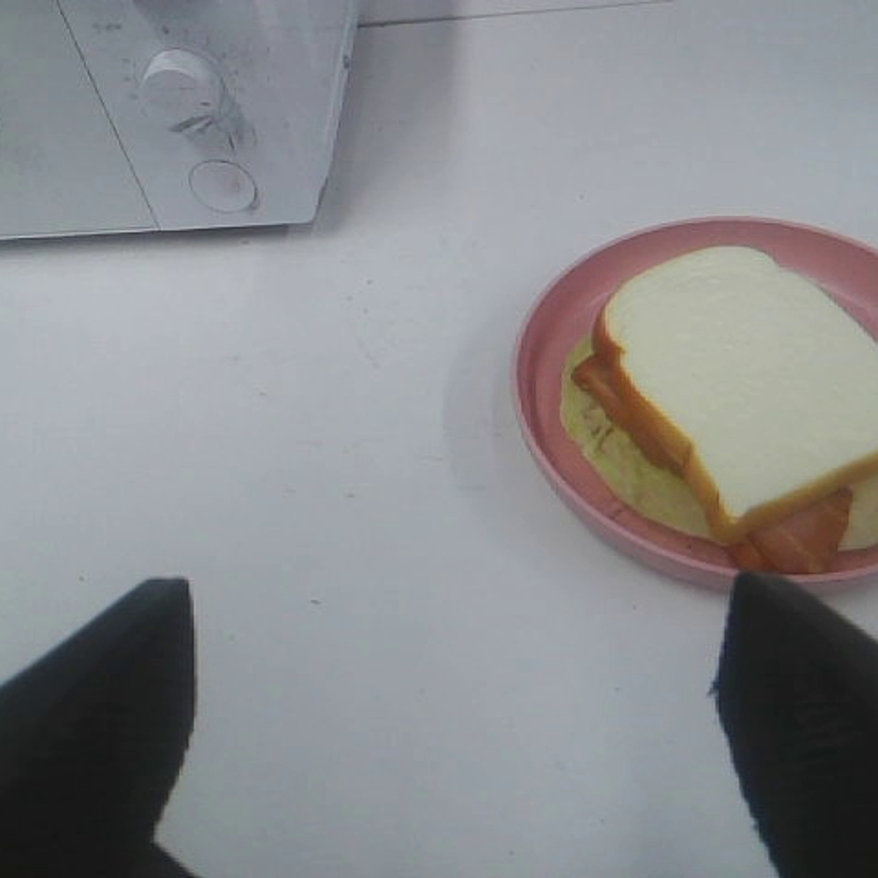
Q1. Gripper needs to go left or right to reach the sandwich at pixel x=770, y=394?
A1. right

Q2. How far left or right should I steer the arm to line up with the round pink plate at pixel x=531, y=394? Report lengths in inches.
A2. 1.6 inches right

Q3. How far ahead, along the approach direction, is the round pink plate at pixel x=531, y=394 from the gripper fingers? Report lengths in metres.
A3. ~0.295 metres

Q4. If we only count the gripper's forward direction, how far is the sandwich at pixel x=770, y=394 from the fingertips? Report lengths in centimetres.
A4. ~24.8 centimetres

